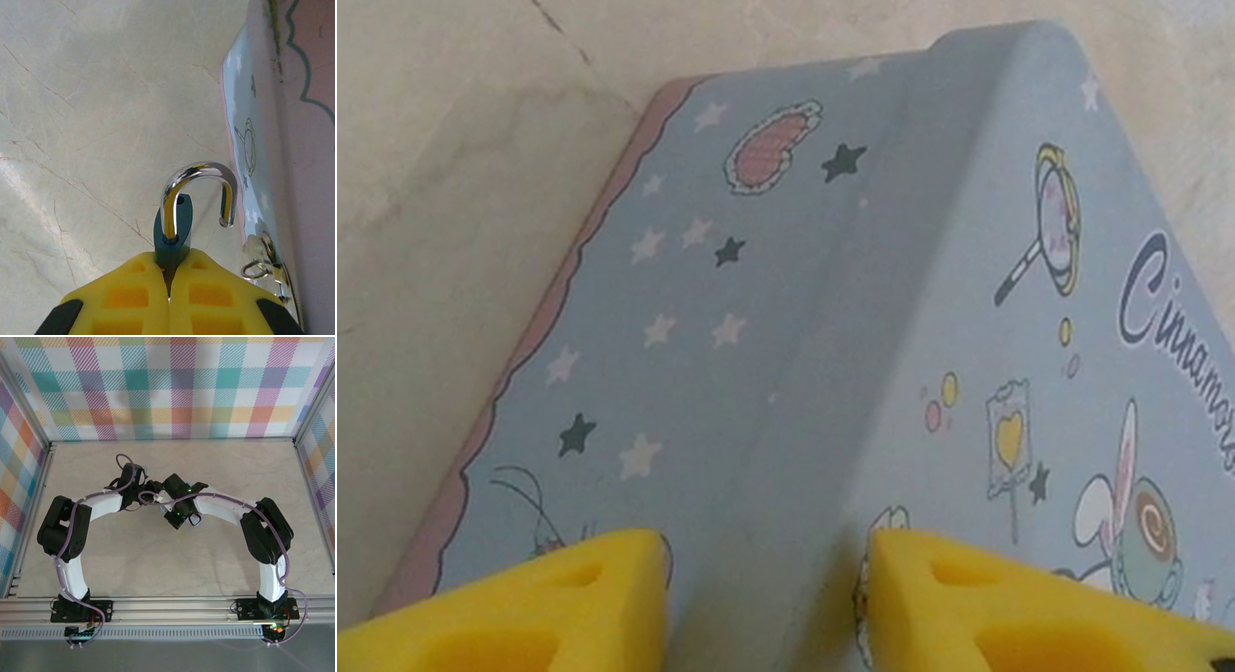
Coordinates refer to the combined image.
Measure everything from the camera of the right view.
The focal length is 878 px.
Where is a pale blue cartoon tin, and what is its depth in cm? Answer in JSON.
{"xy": [950, 288], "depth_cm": 10.2}
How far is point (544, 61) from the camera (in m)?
0.15
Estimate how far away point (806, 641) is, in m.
0.09
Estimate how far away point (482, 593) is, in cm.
7.4
